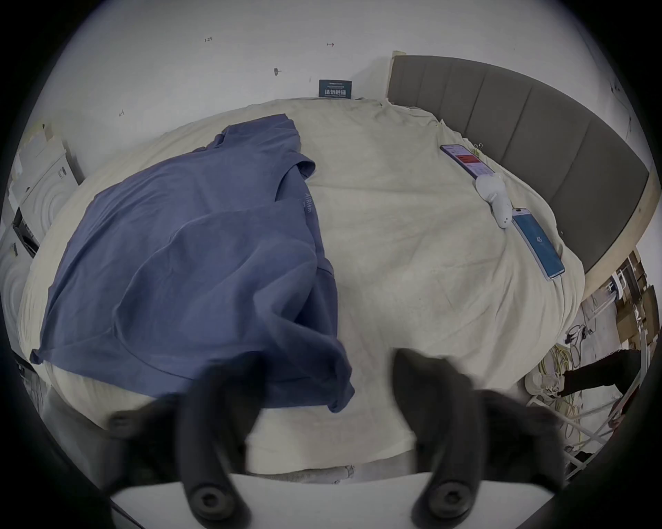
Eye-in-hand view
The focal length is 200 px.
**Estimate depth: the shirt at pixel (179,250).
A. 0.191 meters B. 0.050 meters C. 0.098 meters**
A

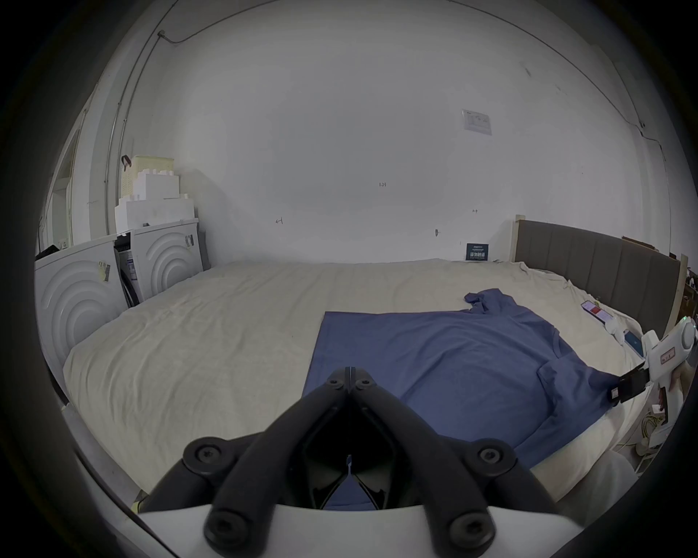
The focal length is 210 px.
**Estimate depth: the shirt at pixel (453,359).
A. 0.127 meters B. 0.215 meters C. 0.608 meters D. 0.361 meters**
D

